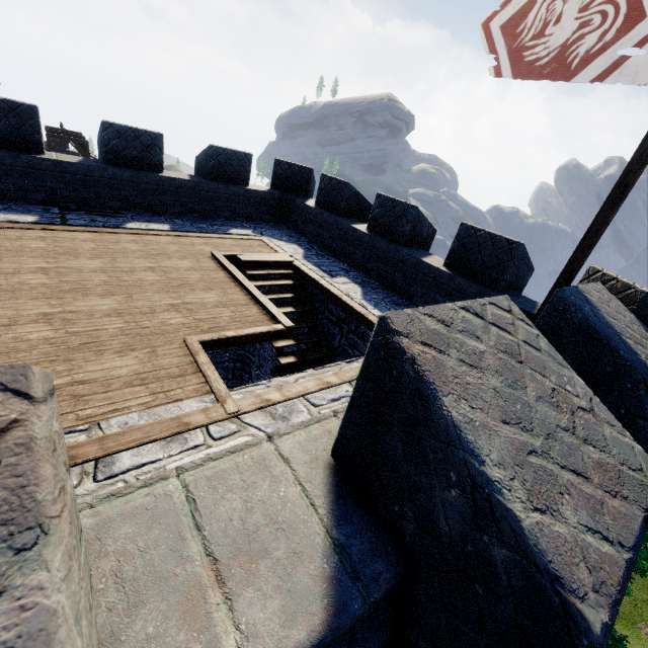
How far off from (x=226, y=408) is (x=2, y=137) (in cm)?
834

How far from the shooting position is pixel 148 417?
3125 millimetres

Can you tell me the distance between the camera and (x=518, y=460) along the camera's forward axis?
1.32 metres

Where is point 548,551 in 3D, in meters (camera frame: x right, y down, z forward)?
(0.77, 0.78, 1.11)

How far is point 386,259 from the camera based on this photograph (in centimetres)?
801

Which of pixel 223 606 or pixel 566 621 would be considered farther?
pixel 223 606

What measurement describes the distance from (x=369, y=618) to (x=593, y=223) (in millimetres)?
5301

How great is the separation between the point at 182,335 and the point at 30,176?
6.45 m

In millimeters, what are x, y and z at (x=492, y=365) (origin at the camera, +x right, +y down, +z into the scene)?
(867, 211, 1666)

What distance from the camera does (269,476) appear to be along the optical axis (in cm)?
175

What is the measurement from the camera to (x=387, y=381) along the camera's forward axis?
1.53 metres

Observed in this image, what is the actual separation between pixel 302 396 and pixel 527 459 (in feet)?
9.16

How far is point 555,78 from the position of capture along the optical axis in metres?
4.57

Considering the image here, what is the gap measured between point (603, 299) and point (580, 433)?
262 centimetres

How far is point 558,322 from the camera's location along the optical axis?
3.09 metres

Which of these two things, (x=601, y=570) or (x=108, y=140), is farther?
(x=108, y=140)

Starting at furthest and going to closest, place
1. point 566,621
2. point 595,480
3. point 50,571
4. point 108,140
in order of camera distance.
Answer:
point 108,140, point 595,480, point 566,621, point 50,571

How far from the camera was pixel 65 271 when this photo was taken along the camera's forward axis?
5152 millimetres

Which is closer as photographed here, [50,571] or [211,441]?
[50,571]

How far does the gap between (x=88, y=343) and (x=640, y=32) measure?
24.9 ft

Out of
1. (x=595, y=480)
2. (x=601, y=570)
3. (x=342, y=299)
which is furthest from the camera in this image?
(x=342, y=299)

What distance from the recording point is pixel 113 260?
19.3 ft

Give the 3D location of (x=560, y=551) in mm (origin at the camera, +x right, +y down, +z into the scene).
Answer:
(826, 794, 1132)
